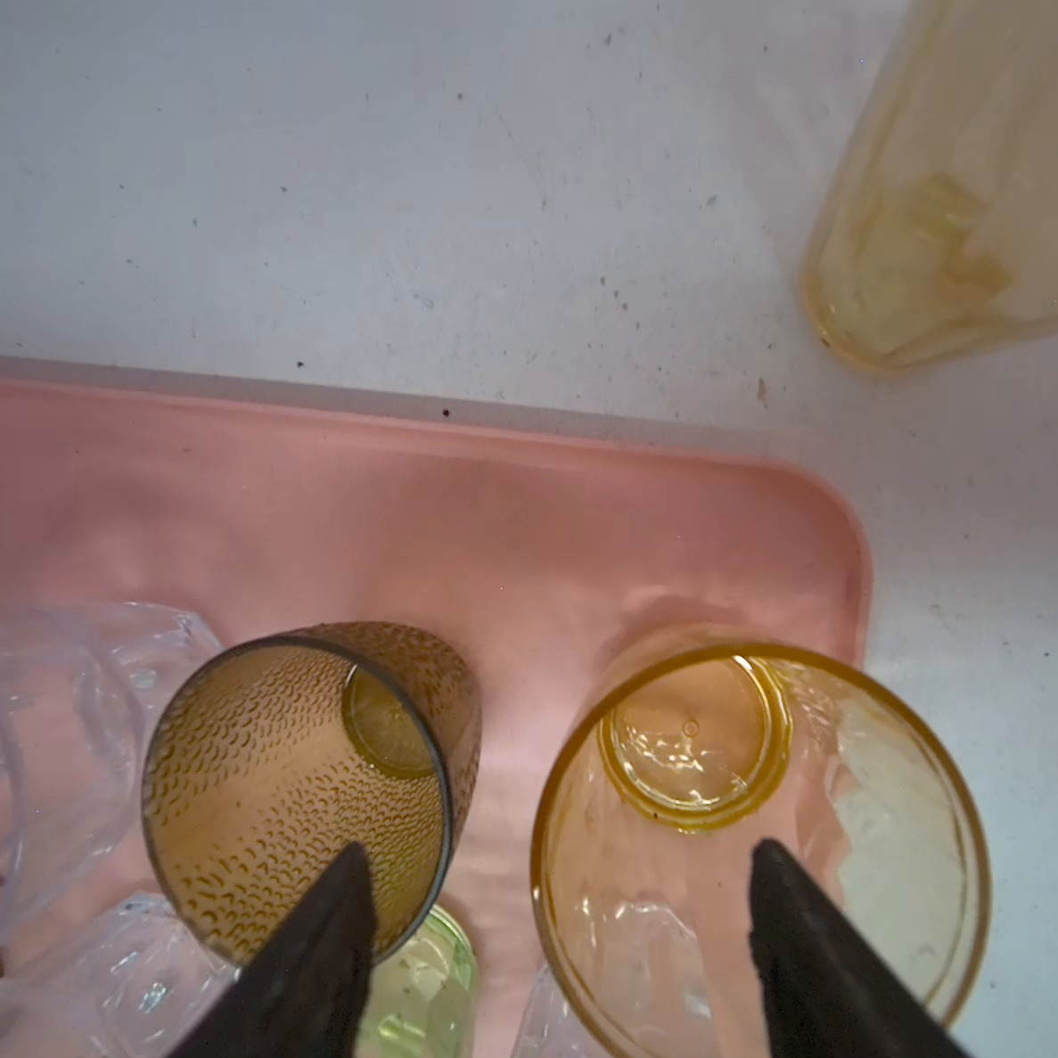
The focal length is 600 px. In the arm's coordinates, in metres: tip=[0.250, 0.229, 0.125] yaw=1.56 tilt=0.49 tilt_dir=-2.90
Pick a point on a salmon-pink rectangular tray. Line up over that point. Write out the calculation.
Salmon-pink rectangular tray: pixel (278, 518)
Where the gripper would land: (558, 810)
Error right in the image ≈ -0.111 m
Error up in the image ≈ 0.056 m
Image right, in the arm's axes = (cos(yaw), sin(yaw)) = (cos(1.56), sin(1.56)) = (0.011, 1.000)
Image up, in the arm's axes = (-sin(yaw), cos(yaw)) = (-1.000, 0.011)
Move = error right · image right + error up · image up = -0.111 · (0.011, 1.000) + 0.056 · (-1.000, 0.011) = (-0.057, -0.110) m
Target = tip + move = (0.250, 0.229) + (-0.057, -0.110) = (0.193, 0.119) m
Length of the move = √((-0.057)² + (-0.110)²) = 0.124 m
Lined up already (within 0.02 m)? 0.124 ≥ 0.02, so no
